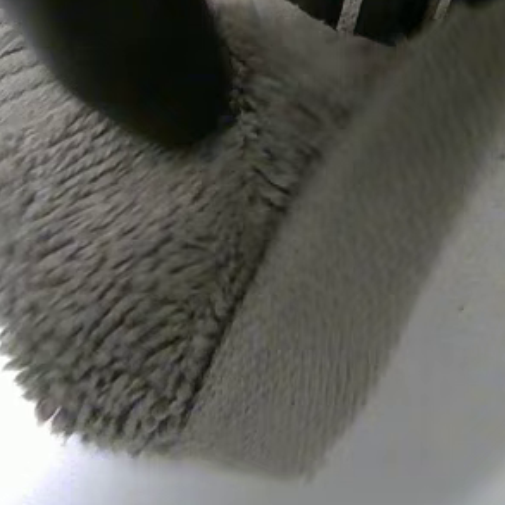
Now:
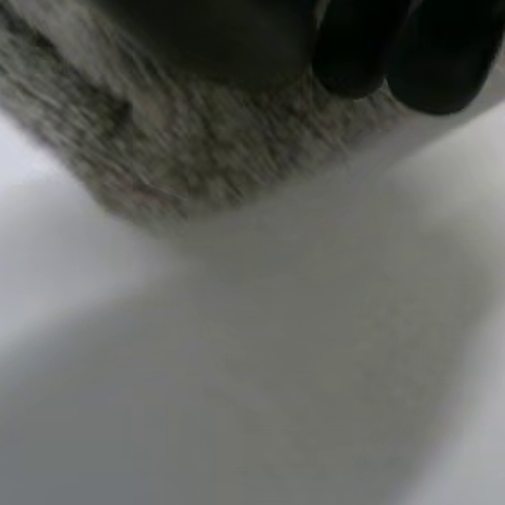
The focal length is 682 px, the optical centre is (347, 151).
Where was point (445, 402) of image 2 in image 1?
out of view
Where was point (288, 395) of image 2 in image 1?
[504, 204]
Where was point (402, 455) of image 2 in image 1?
out of view
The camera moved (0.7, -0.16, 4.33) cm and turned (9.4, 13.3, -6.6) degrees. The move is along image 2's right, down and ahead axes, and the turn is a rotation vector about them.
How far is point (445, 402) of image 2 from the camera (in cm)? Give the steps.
In image 1: out of view, so can't triangulate
Depth: about 13.4 cm
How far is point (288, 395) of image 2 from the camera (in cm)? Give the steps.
In image 1: (504, 204)
Lens distortion: small
With the camera's turn undone = (504, 204) rotated by (-9.4, -13.3, 6.6) degrees = (331, 325)
Parallax in y = 325 - 395 = -70 px
Pixels from centre = 325 - 151 = 174 px
Depth = (focal length * move down - pixels from centre * move ahead) / parallax = (682 * (-0.16) - 174 * 4.33) / (-70) = (-109.12 - 753.42) / (-70) = -862.54 / (-70) = 12.3 cm
